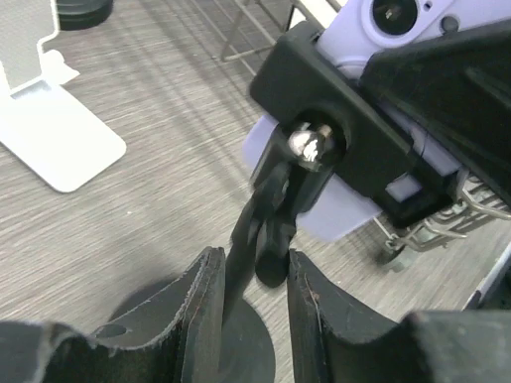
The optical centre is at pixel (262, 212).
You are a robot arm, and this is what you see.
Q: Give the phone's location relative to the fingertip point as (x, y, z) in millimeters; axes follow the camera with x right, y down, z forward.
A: [46, -83, -26]
